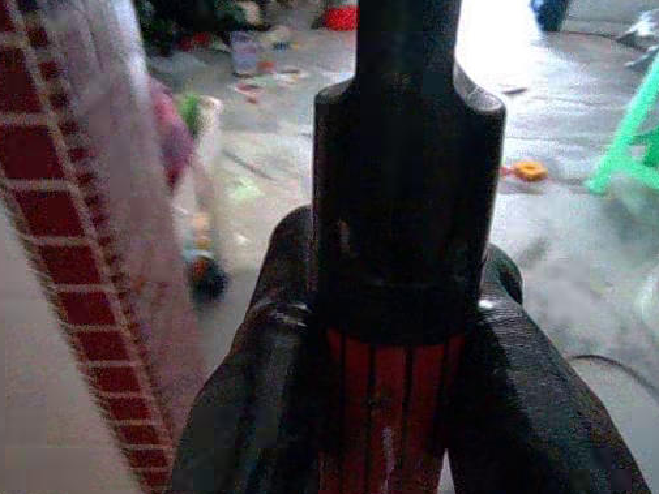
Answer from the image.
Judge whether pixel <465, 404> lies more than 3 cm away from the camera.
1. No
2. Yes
2
